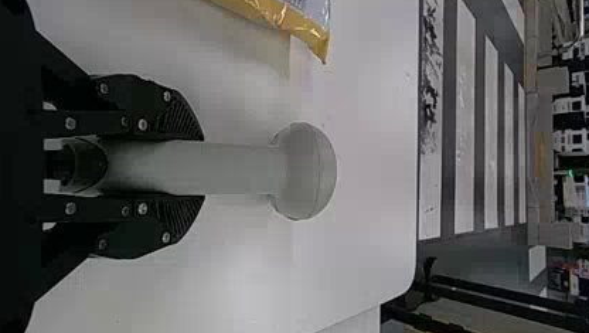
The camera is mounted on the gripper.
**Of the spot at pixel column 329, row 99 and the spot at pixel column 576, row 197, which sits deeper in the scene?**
the spot at pixel column 576, row 197

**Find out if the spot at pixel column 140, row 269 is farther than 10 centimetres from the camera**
yes

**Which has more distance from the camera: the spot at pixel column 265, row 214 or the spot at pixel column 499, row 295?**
the spot at pixel column 499, row 295

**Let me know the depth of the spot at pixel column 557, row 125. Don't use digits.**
seven hundred eleven centimetres

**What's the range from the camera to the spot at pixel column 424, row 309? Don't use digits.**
two hundred eight centimetres

